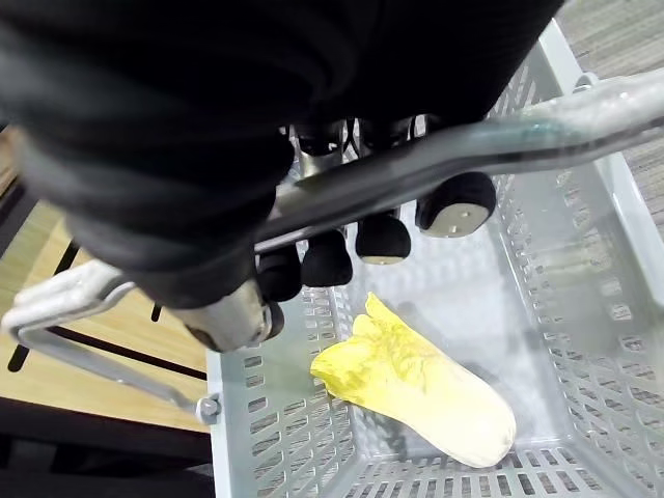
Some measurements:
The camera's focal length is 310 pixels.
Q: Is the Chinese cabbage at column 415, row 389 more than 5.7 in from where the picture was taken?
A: yes
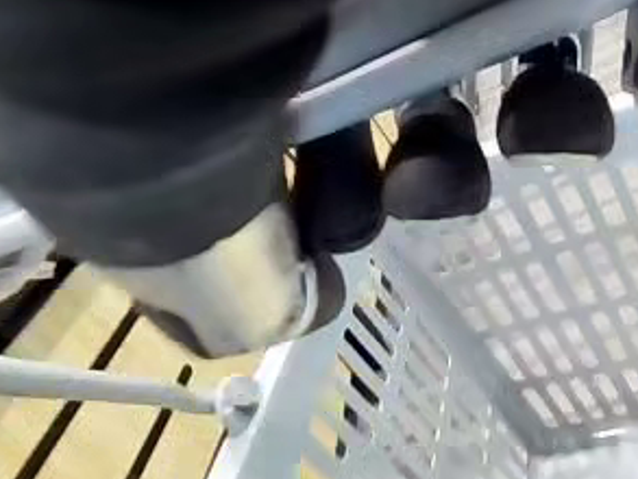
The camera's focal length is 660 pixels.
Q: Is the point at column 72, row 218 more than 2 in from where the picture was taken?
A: yes
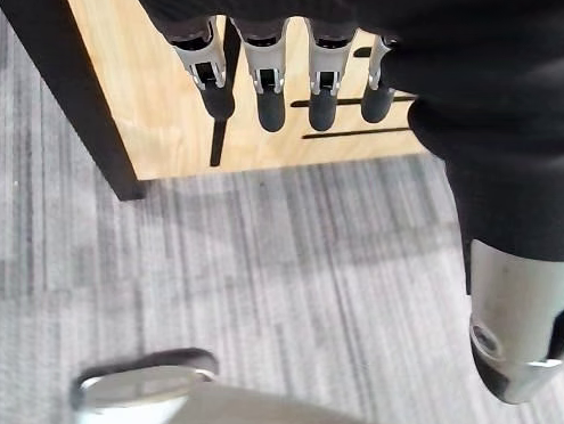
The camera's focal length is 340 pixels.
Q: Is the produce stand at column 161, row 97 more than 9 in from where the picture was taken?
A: yes
